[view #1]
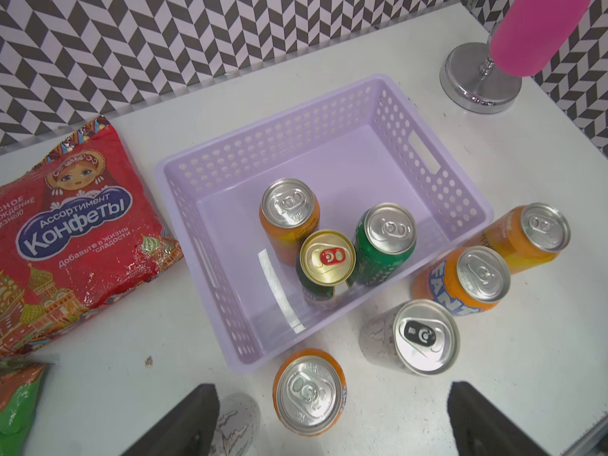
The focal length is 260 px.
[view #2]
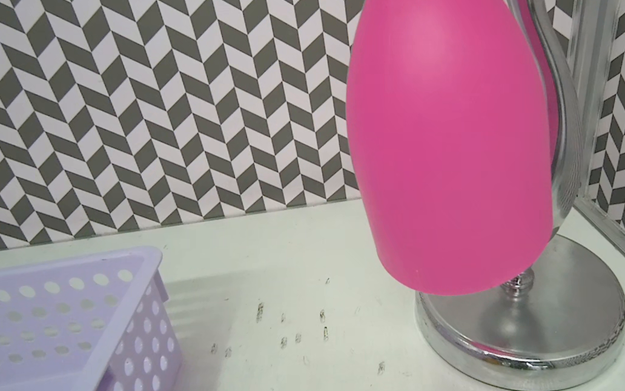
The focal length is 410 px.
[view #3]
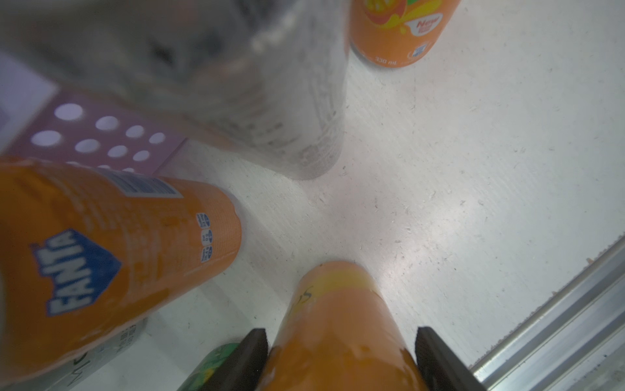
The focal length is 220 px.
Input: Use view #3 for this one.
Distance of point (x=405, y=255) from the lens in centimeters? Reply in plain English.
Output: Roughly 16.5 cm.
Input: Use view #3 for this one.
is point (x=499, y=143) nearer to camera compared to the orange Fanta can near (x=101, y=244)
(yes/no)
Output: no
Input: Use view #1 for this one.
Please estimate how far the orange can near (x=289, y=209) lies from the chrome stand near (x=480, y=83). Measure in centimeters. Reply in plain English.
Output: Around 46.6 cm.
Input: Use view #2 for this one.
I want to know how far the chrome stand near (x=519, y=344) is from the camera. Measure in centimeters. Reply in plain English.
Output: I'd say 23.5 cm.
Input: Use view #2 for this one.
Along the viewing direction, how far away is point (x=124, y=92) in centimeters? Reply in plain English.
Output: About 45.3 cm from the camera.
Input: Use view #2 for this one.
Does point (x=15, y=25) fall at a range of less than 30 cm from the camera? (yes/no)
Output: no
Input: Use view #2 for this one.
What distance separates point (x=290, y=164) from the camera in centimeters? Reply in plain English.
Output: Its depth is about 48.2 cm.
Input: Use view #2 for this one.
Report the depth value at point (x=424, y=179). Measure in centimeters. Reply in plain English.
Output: Somewhere near 13.7 cm.
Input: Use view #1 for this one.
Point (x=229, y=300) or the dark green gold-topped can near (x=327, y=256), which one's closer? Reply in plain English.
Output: The dark green gold-topped can near (x=327, y=256).
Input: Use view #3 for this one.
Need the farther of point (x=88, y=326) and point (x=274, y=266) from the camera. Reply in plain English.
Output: Point (x=274, y=266), by depth.
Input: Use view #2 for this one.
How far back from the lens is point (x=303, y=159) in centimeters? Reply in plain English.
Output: About 48.0 cm from the camera.
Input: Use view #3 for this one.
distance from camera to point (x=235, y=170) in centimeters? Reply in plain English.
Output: The camera is 16.2 cm from point (x=235, y=170).
